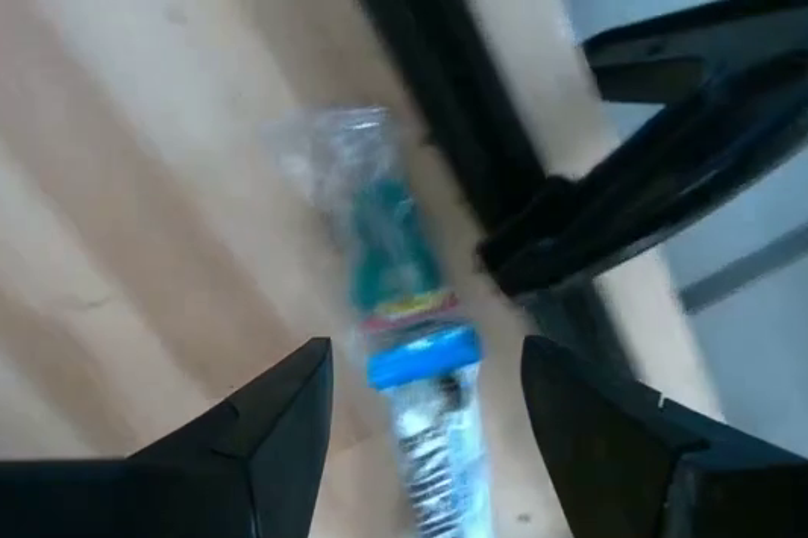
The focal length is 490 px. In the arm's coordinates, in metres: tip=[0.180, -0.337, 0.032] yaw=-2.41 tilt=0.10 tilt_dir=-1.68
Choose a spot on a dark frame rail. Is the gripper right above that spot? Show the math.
Dark frame rail: at (502, 167)
Spot straight below the gripper: (418, 307)
Error right in the picture ≈ 0.018 m
Error up in the picture ≈ 0.040 m
Picture right, in the arm's axes = (cos(yaw), sin(yaw)) = (cos(-2.41), sin(-2.41)) = (-0.744, -0.668)
Picture up, in the arm's axes = (-sin(yaw), cos(yaw)) = (0.668, -0.744)
Move = error right × picture right + error up × picture up = 0.018 × (-0.744, -0.668) + 0.040 × (0.668, -0.744) = (0.013, -0.042) m
Target = tip + move = (0.180, -0.337) + (0.013, -0.042) = (0.193, -0.379) m
Distance to move = √(0.013² + (-0.042)²) = 0.044 m
Lined up (within 0.02 m)? 0.044 ≥ 0.02, so no
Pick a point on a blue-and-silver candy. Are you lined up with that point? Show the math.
Blue-and-silver candy: at (410, 356)
Spot straight below the gripper: (418, 307)
Error right in the picture ≈ -0.004 m
Error up in the picture ≈ -0.013 m
Picture right, in the arm's axes = (cos(yaw), sin(yaw)) = (cos(-2.41), sin(-2.41)) = (-0.744, -0.668)
Picture up, in the arm's axes = (-sin(yaw), cos(yaw)) = (0.668, -0.744)
Move = error right × picture right + error up × picture up = -0.004 × (-0.744, -0.668) + (-0.013) × (0.668, -0.744) = (-0.006, 0.012) m
Target = tip + move = (0.180, -0.337) + (-0.006, 0.012) = (0.174, -0.325) m
Distance to move = √((-0.006)² + 0.012²) = 0.013 m
Lined up (within 0.02 m)? 0.013 < 0.02, so yes
